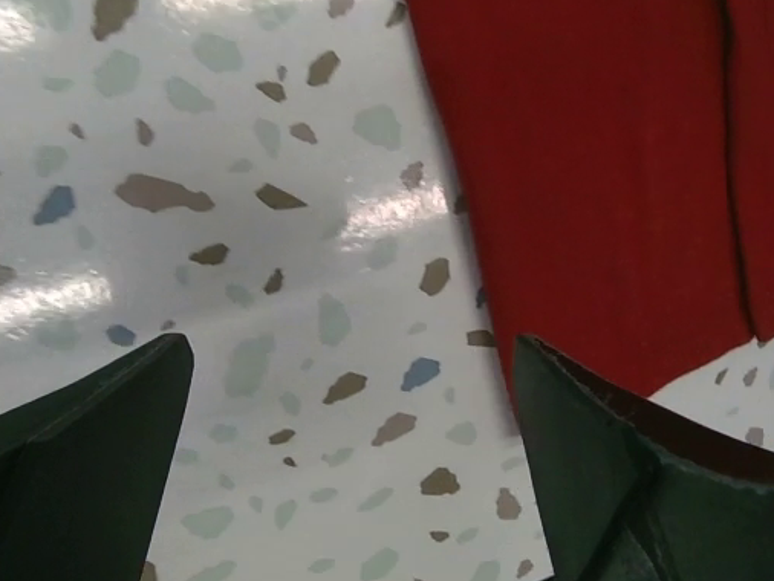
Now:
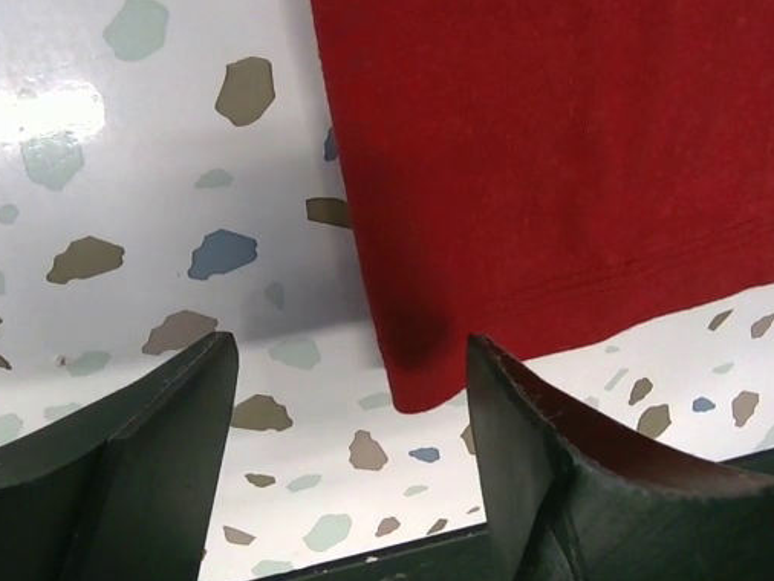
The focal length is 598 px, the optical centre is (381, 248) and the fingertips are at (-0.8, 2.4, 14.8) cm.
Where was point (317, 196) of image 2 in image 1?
[473, 330]
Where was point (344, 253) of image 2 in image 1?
[490, 362]
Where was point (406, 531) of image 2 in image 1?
[537, 571]
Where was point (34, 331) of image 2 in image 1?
[312, 437]
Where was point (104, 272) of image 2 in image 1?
[355, 394]
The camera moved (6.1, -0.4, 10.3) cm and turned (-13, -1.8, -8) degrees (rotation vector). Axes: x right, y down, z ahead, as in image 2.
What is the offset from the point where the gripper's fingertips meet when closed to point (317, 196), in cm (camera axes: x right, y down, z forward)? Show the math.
Match in image 1: (473, 330)
Lens distortion: small
Corrected for the turn = (473, 330) rotated by (13, 1.8, 8) degrees = (489, 207)
Shift in x = 489 − 317 = 172 px
Pixels from centre = 489 − 381 = 108 px
Depth = (focal length × move right − pixels from centre × move ahead) ÷ shift = (598 × 6.1 − 108 × 10.3) ÷ 172 = (3647.8 − 1112.4) ÷ 172 = 2535.4 ÷ 172 = 14.7 cm
Right of the camera = (x − centre x) × depth ÷ focal length = (317 − 381) × 14.7 ÷ 598 = -1.6 cm
Down from the camera = (y − centre y) × depth ÷ focal length = (196 − 248) × 14.7 ÷ 598 = -1.3 cm
Offset = (right, down, depth) − fingertips = (-1.6, -1.3, 14.7) − (-0.8, 2.4, 14.8) = (-0.8, -3.7, -0.1) cm
Between the fingers? no
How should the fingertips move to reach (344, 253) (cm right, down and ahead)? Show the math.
Match in image 1: (490, 362)
Lens distortion: small
Corrected for the turn = (490, 362) rotated by (13, 1.8, 8) degrees = (500, 241)
Shift in x = 500 − 344 = 156 px
Pixels from centre = 500 − 381 = 119 px
Depth = (focal length × move right − pixels from centre × move ahead) ÷ shift = (598 × 6.1 − 119 × 10.3) ÷ 156 = (3647.8 − 1225.7) ÷ 156 = 2422.1 ÷ 156 = 15.5 cm
Right of the camera = (x − centre x) × depth ÷ focal length = (344 − 381) × 15.5 ÷ 598 = -1.0 cm
Down from the camera = (y − centre y) × depth ÷ focal length = (253 − 248) × 15.5 ÷ 598 = 0.1 cm
Offset = (right, down, depth) − fingertips = (-1.0, 0.1, 15.5) − (-0.8, 2.4, 14.8) = (-0.2, -2.3, 0.7) cm
Between the fingers? no
